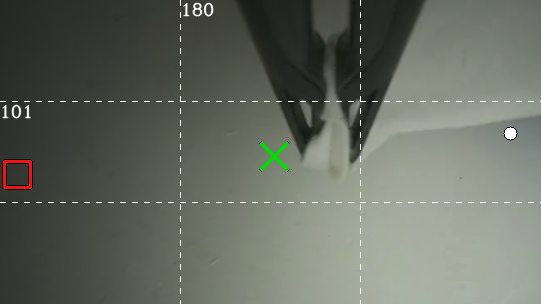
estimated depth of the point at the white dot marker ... 0.19 m
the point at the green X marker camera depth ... 0.18 m
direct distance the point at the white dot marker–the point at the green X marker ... 0.11 m
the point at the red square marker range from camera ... 0.18 m
